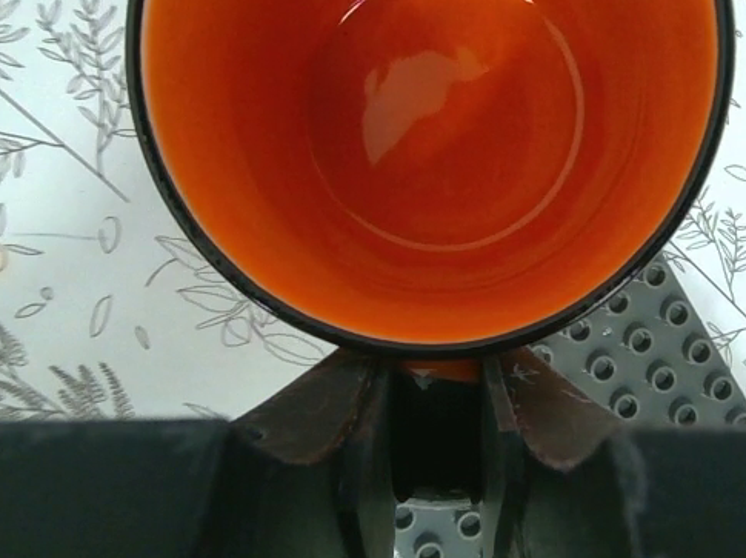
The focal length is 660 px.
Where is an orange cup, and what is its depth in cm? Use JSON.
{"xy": [429, 22], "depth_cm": 14.2}
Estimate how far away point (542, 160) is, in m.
0.145
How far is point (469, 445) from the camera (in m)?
0.109
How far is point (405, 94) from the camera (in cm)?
14.4
